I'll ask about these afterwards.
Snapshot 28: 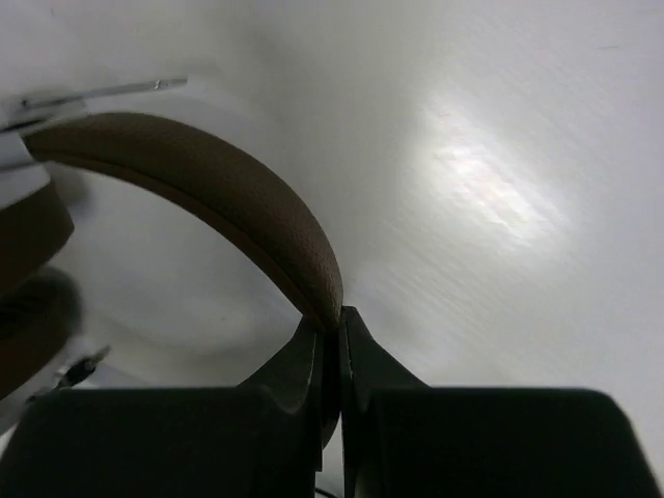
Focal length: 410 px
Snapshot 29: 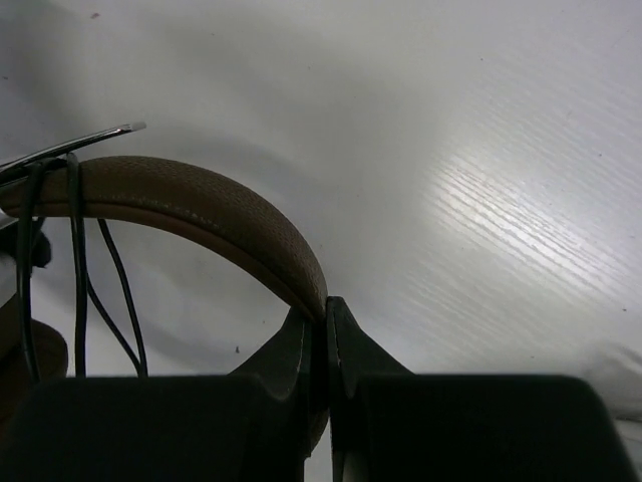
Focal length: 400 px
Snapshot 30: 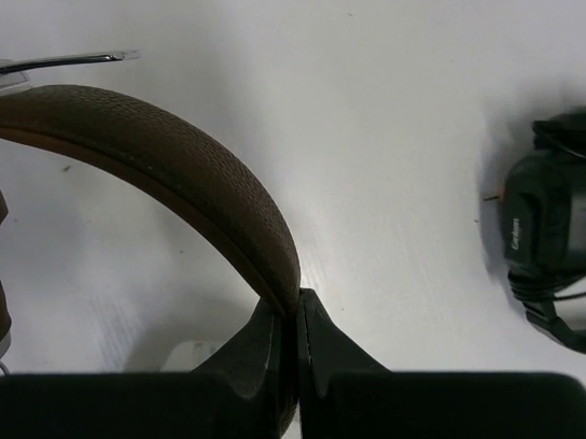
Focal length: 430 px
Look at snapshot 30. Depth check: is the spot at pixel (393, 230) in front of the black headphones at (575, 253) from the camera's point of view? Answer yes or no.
No.
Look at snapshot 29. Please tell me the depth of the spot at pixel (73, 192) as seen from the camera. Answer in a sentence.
The camera is 10.1 centimetres from the spot at pixel (73, 192).
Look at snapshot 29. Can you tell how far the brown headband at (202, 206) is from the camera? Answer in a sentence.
It's 10.4 centimetres away.
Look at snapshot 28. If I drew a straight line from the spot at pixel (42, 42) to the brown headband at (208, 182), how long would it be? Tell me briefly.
Straight line: 12.2 centimetres.
